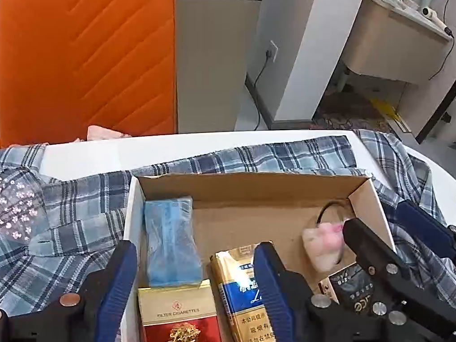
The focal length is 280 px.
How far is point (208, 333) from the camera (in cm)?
17.5
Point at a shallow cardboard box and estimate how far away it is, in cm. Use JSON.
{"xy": [252, 184], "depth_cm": 24.7}
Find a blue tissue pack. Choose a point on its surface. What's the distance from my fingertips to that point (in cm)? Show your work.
Where the fingertips would meet: pixel (191, 248), depth ~ 13.1 cm
Blue tissue pack: pixel (169, 240), depth ~ 20.5 cm
Ahead = object depth - fingertip depth = 20.5 - 13.1 = 7.4 cm
Right of the fingertips ~ -1.7 cm
Down from the fingertips ~ 1.4 cm
Total distance = sqrt(ahead**2 + right**2 + down**2) = sqrt(7.4**2 + (-1.7)**2 + 1.4**2) = 7.7 cm
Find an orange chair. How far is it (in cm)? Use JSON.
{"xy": [87, 48], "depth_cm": 40.1}
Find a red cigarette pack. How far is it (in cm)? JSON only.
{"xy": [183, 339], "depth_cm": 17.2}
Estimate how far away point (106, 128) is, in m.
0.501
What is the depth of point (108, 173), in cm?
27.5
